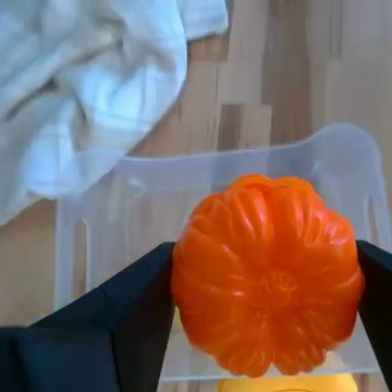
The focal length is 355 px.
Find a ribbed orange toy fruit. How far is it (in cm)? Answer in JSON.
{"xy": [267, 285], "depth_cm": 8.7}
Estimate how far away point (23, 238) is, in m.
0.304
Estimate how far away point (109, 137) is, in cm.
28.3
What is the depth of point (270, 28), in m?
0.322
